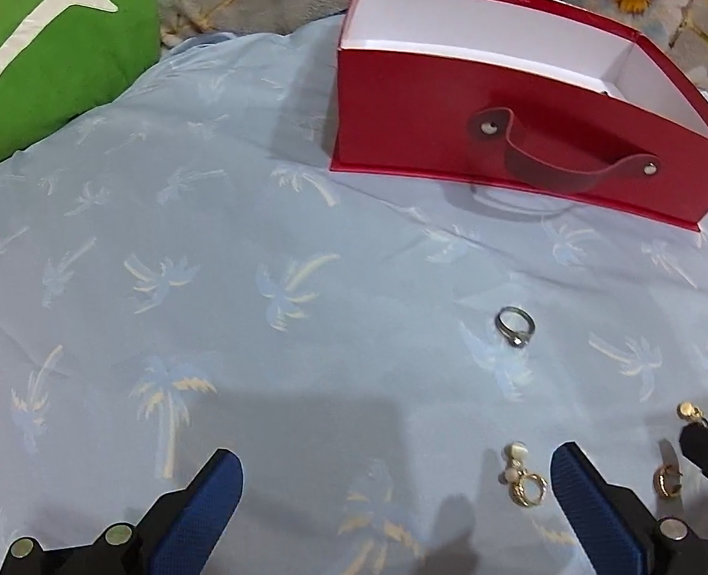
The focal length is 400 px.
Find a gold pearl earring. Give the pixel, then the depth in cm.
<523, 479>, 13.6 centimetres
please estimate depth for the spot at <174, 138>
Roughly 30.3 centimetres.
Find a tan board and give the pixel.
Not in view.
